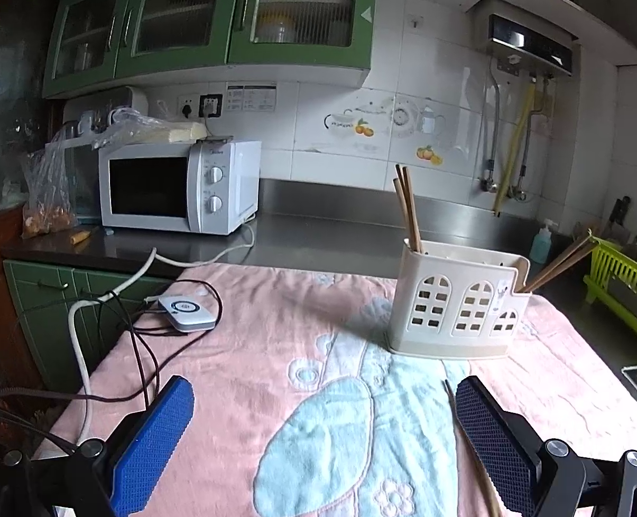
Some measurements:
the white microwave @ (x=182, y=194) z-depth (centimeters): 79.7
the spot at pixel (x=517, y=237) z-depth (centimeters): 113.7
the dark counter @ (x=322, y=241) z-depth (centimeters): 88.7
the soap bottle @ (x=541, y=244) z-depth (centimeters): 96.8
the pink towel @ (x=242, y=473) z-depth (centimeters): 22.9
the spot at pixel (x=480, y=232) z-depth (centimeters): 114.6
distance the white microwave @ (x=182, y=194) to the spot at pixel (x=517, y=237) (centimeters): 120.8
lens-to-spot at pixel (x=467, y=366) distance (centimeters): 39.7
